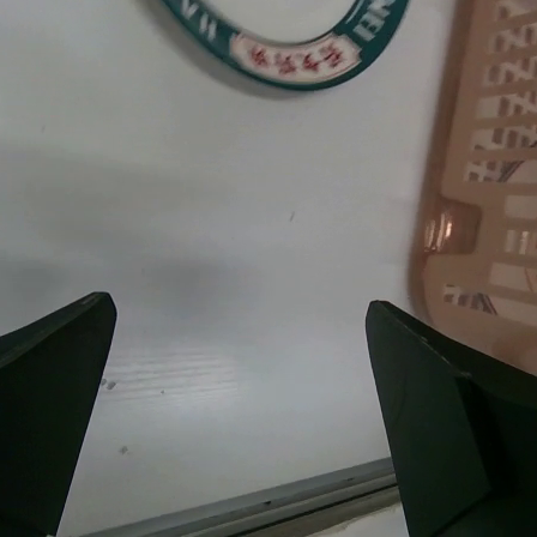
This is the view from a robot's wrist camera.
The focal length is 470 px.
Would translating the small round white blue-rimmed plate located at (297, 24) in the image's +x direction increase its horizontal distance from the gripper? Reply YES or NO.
YES
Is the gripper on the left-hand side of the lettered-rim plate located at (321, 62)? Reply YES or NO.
YES
